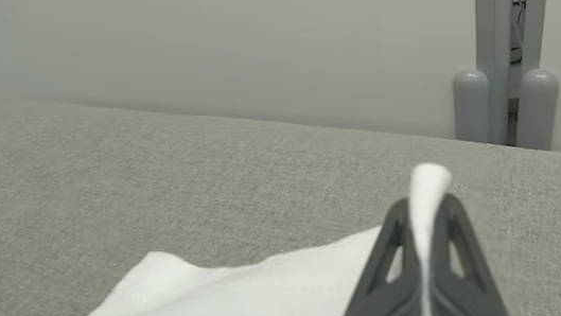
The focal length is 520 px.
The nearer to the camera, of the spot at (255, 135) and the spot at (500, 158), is the spot at (500, 158).
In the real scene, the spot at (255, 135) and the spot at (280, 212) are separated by 8.6 cm, point to point.
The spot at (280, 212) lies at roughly 27.4 cm from the camera.
